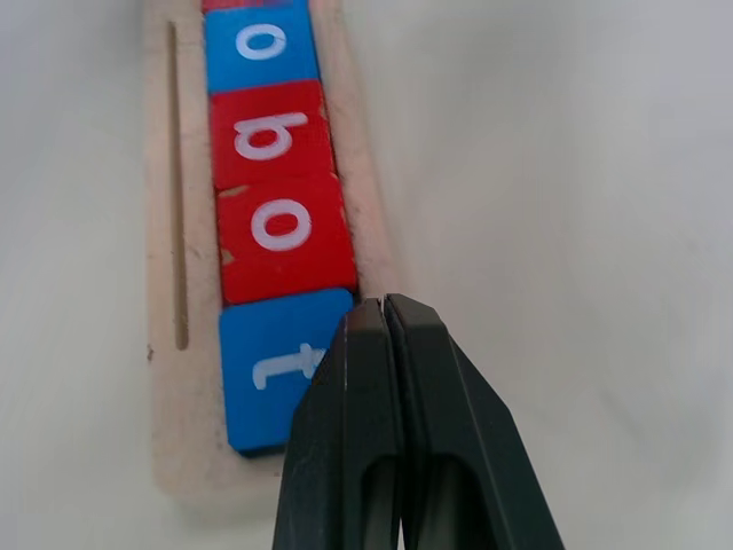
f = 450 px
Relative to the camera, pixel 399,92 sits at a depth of 14.0 cm.
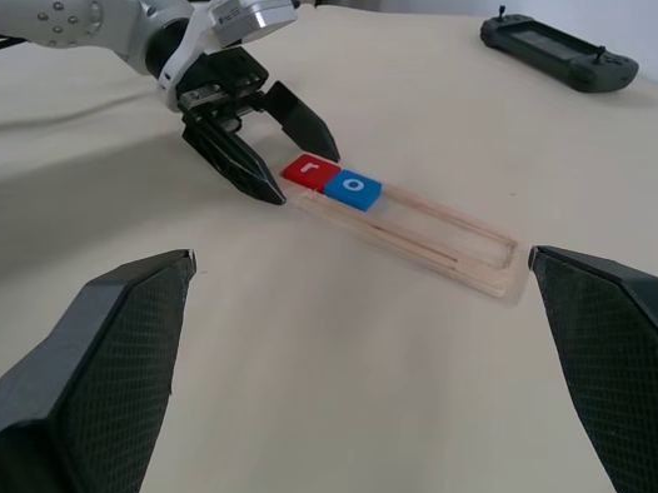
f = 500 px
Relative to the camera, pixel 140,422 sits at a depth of 7.6 cm.
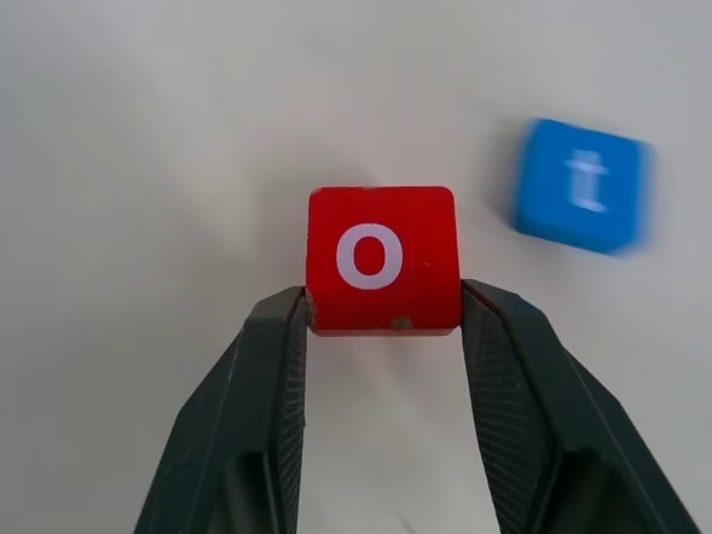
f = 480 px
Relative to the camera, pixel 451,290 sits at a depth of 9.9 cm.
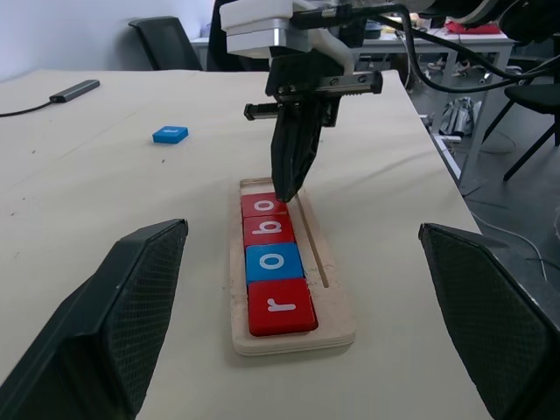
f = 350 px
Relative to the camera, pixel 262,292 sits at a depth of 19.9 cm.
